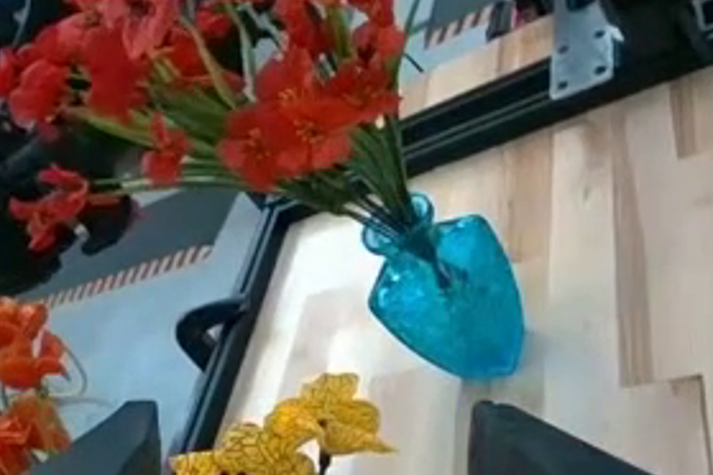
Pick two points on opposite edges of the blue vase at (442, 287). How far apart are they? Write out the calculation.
True size ≈ 9.0 cm
Edge pixels: (370, 293), (516, 281)
Apparent size = √((516 − 370)² + (293 − 281)²) = 146 px
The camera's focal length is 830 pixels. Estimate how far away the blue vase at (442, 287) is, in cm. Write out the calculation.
Depth = focal length × true size / apparent size = 830 × 9.0 / 146 = 51.2 cm
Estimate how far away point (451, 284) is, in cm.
49.1
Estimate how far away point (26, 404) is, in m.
0.320
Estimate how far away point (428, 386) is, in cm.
56.4
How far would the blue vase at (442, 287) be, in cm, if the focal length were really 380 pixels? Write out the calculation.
Depth = focal length × true size / apparent size = 380 × 9.0 / 146 = 23.4 cm
